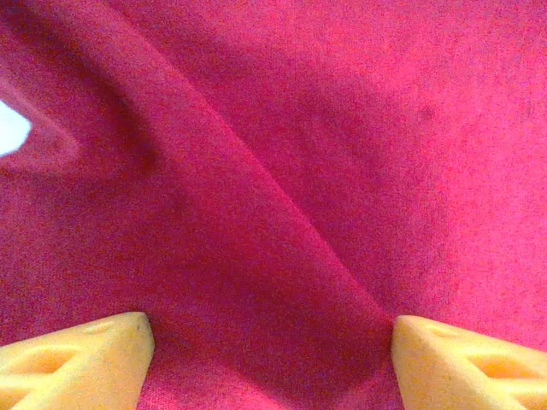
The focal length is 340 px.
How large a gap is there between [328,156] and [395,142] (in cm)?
2.1

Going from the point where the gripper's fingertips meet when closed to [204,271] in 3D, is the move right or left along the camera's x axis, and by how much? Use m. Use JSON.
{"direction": "left", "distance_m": 0.019}

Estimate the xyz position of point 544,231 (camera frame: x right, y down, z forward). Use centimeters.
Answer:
(8.7, 0.8, 10.4)

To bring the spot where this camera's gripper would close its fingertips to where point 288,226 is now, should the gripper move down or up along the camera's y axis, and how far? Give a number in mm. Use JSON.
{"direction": "up", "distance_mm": 29}

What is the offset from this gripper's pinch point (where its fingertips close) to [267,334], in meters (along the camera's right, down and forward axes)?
(-0.001, 0.002, 0.003)

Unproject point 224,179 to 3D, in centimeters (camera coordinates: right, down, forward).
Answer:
(-1.2, -0.8, 9.2)

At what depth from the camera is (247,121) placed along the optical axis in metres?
0.10

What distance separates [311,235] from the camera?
0.10m

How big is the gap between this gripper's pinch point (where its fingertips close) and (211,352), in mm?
18

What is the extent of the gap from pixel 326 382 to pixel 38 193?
97 millimetres

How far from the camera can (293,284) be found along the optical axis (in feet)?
0.31

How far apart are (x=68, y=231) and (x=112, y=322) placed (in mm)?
28

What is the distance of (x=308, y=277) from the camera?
9.5cm

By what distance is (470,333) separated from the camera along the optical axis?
7.8 centimetres

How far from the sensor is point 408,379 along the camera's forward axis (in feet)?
0.27

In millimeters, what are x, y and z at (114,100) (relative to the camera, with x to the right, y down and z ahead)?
(-41, -29, 91)

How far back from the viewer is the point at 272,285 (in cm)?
9.5

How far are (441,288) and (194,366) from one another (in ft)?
0.25

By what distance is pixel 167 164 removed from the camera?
9.2cm

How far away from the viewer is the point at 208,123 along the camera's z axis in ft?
0.31

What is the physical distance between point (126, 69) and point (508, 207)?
4.72 inches
